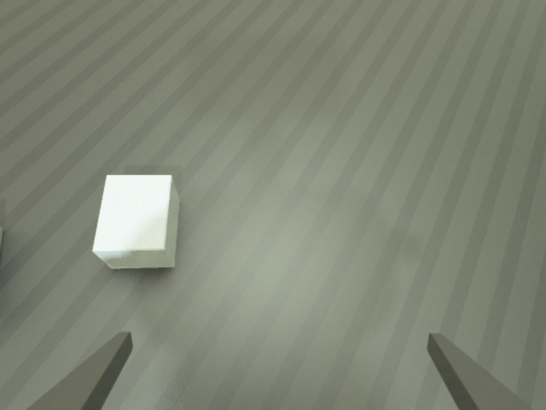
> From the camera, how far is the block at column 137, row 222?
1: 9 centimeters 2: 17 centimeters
2
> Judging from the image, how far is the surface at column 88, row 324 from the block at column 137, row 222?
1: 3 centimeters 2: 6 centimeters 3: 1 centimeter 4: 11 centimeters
2
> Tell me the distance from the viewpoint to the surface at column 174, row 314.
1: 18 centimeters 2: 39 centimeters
1
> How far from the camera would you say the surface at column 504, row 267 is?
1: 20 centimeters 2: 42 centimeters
1
